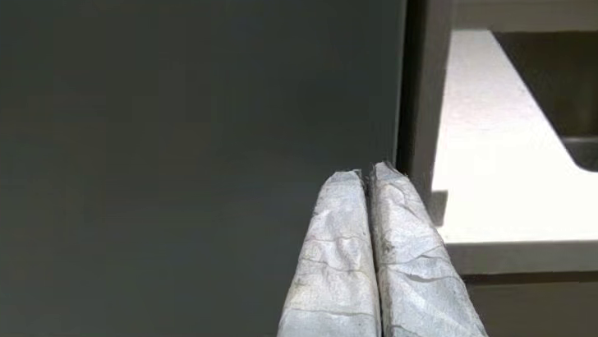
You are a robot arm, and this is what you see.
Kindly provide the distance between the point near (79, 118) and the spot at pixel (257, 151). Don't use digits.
Ten centimetres.
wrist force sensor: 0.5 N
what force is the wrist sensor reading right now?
0.5 N
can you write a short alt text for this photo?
a gripper with two pale, wrinkled fingers in front of a dark flat panel, with a bright white counter to the right.
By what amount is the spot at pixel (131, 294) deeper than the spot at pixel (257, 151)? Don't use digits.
Six centimetres.
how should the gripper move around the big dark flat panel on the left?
move slowly and avoid pressing hard or scraping so the surface doesn't get scratched.
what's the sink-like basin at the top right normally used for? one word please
washing
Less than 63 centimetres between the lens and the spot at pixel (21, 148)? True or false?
True.
